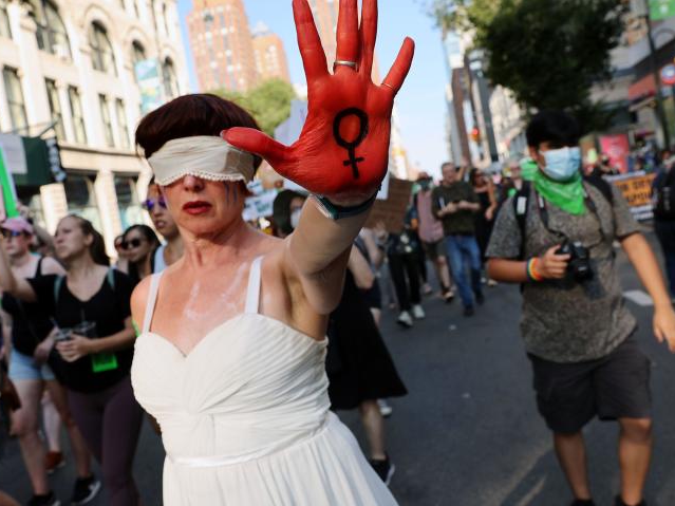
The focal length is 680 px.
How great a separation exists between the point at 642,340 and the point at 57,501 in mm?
4886

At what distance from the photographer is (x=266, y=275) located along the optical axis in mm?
1612

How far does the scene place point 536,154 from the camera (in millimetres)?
3133

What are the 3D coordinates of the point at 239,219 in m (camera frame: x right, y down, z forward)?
(-0.25, -0.09, 1.78)

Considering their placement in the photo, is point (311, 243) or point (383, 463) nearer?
point (311, 243)

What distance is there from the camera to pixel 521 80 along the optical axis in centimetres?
2626

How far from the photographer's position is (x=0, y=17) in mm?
22940

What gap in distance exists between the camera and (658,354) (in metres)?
5.50

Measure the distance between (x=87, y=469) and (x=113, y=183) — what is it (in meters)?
24.8

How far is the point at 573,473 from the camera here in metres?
3.06

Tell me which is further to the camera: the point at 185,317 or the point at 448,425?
the point at 448,425

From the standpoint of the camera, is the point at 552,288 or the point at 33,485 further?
the point at 33,485

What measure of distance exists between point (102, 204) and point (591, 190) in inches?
1029

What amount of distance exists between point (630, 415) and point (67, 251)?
9.55 feet

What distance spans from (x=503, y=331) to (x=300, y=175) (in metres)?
6.66

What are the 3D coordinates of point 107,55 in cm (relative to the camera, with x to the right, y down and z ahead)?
(-991, -852, 2964)

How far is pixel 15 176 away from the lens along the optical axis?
1515 cm

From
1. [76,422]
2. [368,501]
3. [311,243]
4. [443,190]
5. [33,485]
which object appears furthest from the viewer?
[443,190]

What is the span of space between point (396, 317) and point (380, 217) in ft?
14.5

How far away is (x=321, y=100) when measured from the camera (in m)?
1.15

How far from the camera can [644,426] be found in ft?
9.35

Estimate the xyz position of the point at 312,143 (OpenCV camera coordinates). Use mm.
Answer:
(-44, -192, 1190)

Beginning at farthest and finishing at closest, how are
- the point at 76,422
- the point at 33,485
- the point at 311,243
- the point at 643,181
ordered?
the point at 643,181
the point at 33,485
the point at 76,422
the point at 311,243
